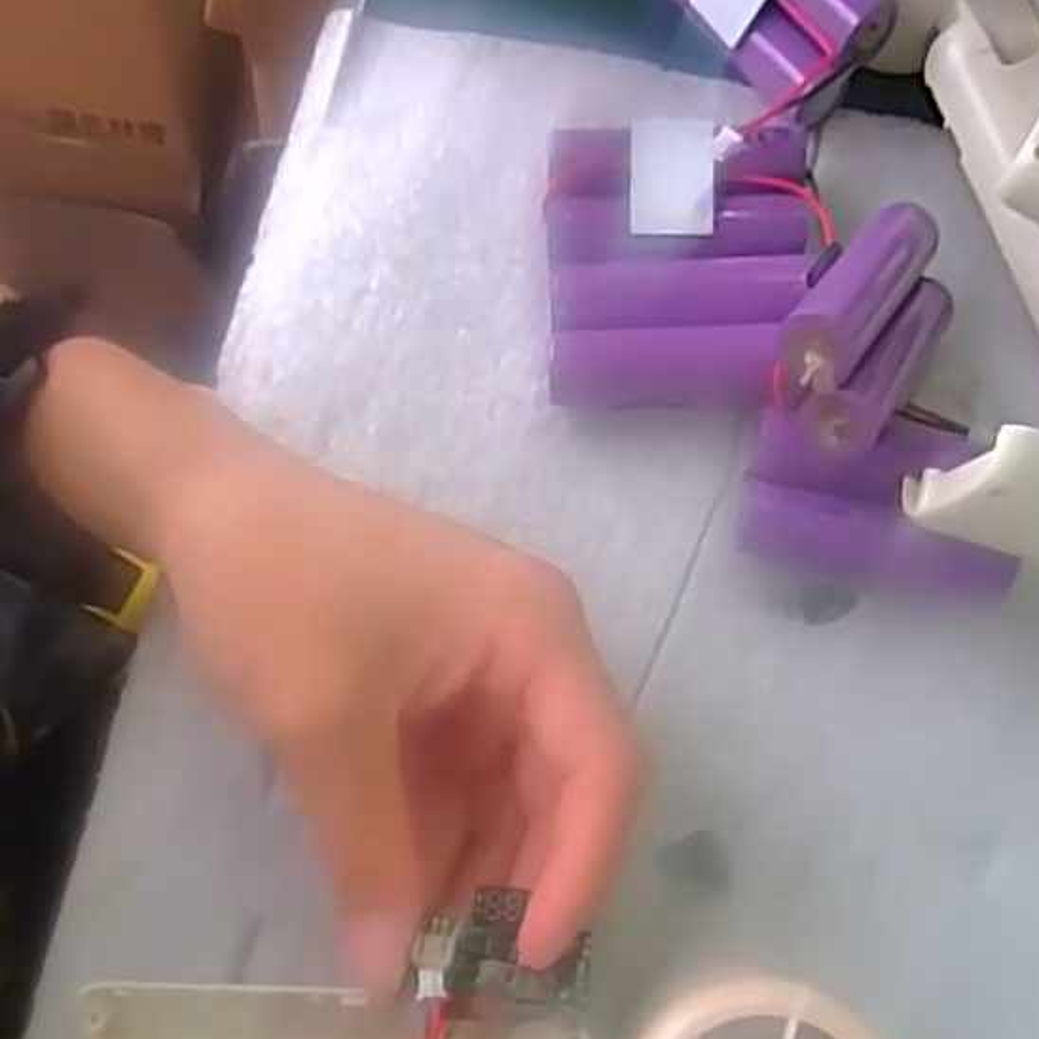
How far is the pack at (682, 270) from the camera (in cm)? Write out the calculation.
Opposite edges: (624, 128), (624, 406)
Real size ≈ 7.1 cm
Size in the image = 406 - 128 = 278 px
Focal length ≈ 1070 px
Distance from the camera = focal length · real size / size in the image = 1070 · 7.1 / 278 = 27.3 cm
